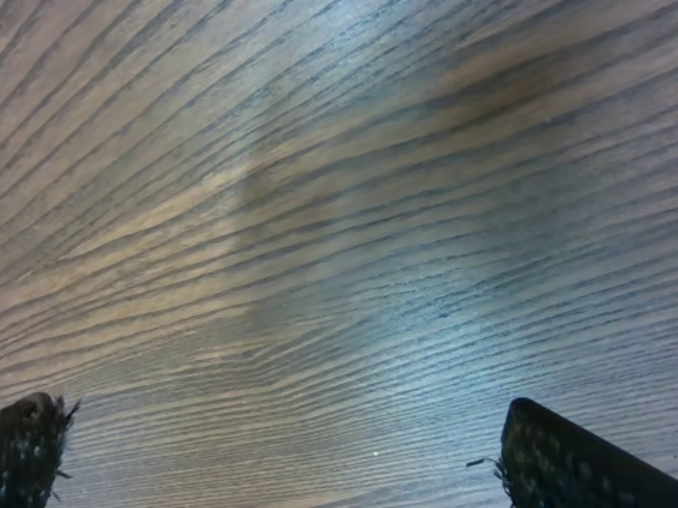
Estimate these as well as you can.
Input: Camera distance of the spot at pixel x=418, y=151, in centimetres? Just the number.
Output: 14.8
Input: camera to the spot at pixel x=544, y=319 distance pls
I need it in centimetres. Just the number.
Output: 16.6
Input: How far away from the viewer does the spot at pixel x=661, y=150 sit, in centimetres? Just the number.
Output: 13.7
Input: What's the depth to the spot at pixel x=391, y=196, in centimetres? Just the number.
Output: 15.6
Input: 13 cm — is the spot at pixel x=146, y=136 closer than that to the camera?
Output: No.
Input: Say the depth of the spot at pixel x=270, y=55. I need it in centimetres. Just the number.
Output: 14.2
